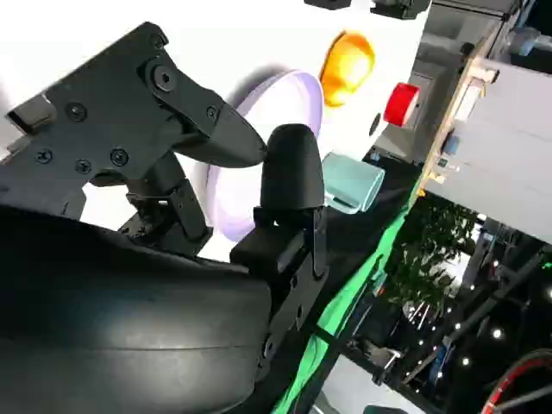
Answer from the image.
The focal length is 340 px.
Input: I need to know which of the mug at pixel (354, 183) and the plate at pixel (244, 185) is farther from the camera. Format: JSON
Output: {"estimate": "mug"}
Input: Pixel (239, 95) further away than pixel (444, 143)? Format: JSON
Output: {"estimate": false}
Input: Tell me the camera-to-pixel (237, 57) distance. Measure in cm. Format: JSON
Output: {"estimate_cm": 28}
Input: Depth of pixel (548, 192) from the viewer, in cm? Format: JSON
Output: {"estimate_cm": 216}
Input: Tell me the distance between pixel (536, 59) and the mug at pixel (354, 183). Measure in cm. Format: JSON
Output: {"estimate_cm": 244}
